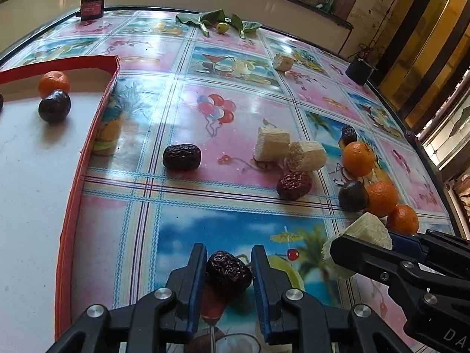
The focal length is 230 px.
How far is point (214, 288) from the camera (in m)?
0.118
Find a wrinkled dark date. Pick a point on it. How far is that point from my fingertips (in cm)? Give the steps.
Where the fingertips would meet: at (228, 251), depth ≈ 13.1 cm
Wrinkled dark date: at (294, 186), depth ≈ 15.8 cm
Ahead = object depth − fingertip depth = 15.8 − 13.1 = 2.7 cm
Right of the fingertips ≈ 4.6 cm
Down from the fingertips ≈ -3.9 cm
Distance = √(ahead² + right² + down²) = √(2.7² + 4.6² + (-3.9)²) = 6.6 cm
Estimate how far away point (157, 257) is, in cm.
11.9
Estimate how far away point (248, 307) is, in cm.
11.6
